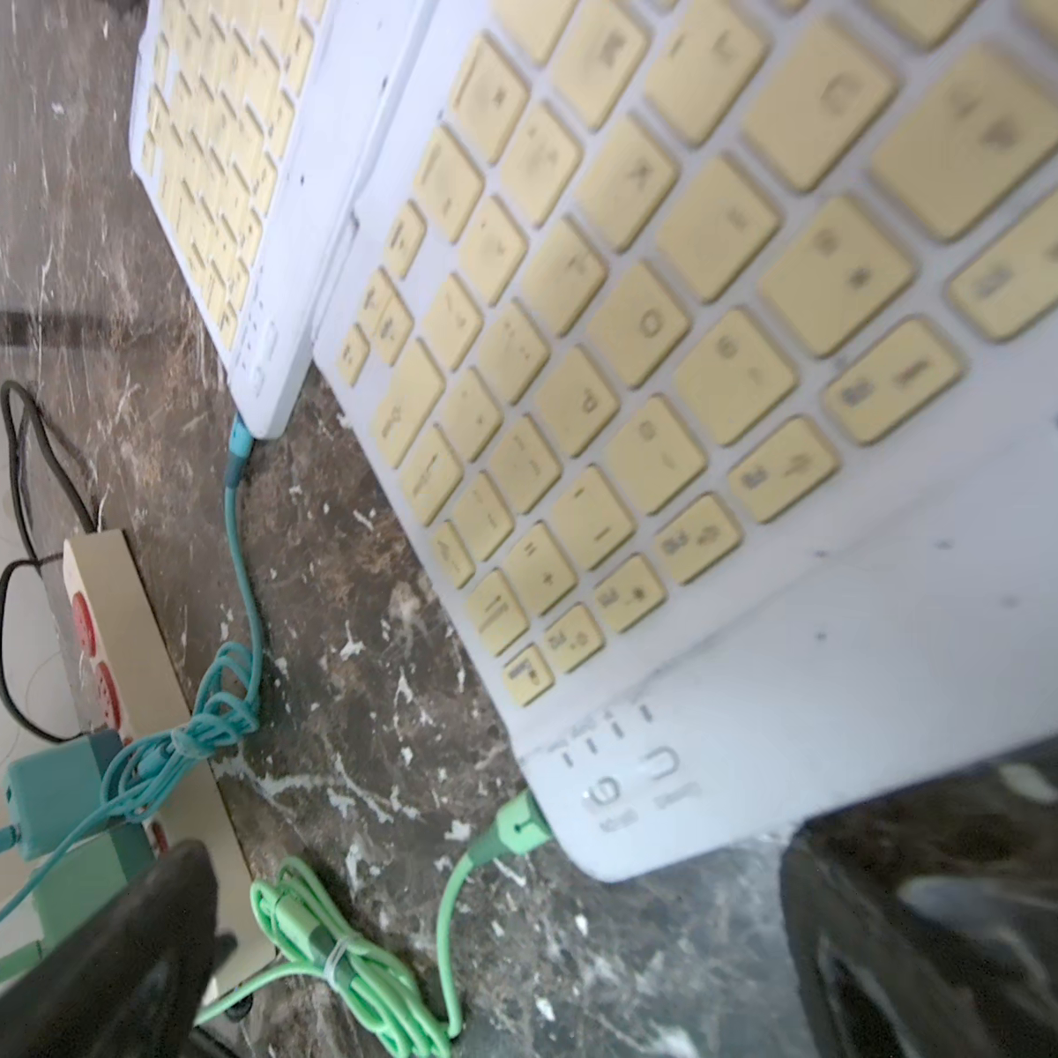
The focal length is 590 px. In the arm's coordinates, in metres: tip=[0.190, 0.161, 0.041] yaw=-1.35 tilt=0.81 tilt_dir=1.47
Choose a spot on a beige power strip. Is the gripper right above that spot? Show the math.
Beige power strip: pixel (142, 696)
Spot straight below the gripper: (610, 778)
Error right in the image ~ -0.286 m
Error up in the image ~ -0.088 m, after correcting for the viewing angle (in raw pixels, the point is above the landing spot)
Image right, in the arm's axes = (cos(yaw), sin(yaw)) = (cos(-1.35), sin(-1.35)) = (0.219, -0.976)
Image up, in the arm's axes = (-sin(yaw), cos(yaw)) = (0.976, 0.219)
Move = error right * image right + error up * image up = -0.286 * (0.219, -0.976) + (-0.088) * (0.976, 0.219) = (-0.149, 0.260) m
Target = tip + move = (0.190, 0.161) + (-0.149, 0.260) = (0.041, 0.421) m
Distance to move = sqrt((-0.149)**2 + 0.260**2) = 0.300 m
Lined up (within 0.02 m)? 0.300 >= 0.02, so no
